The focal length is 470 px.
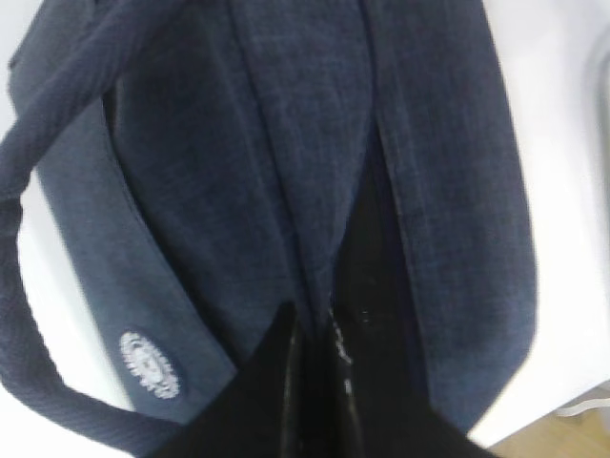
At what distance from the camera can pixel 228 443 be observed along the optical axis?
63mm

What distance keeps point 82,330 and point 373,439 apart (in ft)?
0.817

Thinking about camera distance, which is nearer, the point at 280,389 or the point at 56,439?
the point at 280,389

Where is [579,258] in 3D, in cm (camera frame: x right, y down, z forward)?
(23.7, 3.9, 40.9)

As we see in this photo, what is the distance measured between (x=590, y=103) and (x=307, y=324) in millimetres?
415

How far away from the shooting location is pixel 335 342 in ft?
0.310

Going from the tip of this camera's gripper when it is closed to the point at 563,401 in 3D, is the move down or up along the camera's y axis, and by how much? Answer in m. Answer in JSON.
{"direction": "down", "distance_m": 0.127}

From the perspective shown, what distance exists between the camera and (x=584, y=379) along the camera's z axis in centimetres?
41.2

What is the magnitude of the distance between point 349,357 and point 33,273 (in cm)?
23.4

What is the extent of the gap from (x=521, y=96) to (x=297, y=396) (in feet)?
1.236

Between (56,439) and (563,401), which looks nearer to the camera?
(56,439)

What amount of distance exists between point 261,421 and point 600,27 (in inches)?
19.32

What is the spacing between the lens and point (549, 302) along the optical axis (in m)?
0.398

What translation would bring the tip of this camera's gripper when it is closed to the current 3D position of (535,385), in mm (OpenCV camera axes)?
(189, 111, 272)

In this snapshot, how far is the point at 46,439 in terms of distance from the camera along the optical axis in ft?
0.860

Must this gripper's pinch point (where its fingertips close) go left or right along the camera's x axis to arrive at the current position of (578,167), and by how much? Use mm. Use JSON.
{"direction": "right", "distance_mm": 232}

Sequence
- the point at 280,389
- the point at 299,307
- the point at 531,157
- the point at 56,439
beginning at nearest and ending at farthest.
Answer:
1. the point at 280,389
2. the point at 299,307
3. the point at 56,439
4. the point at 531,157

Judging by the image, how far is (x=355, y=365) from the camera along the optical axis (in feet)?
0.281

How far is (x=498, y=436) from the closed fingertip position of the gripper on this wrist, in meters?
0.335

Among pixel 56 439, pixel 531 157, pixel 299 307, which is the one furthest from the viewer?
pixel 531 157

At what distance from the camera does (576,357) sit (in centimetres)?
40.9

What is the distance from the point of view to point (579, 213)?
40.7 cm

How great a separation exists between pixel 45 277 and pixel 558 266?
0.384m

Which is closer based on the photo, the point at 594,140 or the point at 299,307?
the point at 299,307

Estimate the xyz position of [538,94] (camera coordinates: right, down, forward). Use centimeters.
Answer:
(19.3, -9.8, 39.1)

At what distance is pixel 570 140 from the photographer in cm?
40.3

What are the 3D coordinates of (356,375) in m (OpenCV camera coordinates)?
(0.009, 0.029, 0.083)
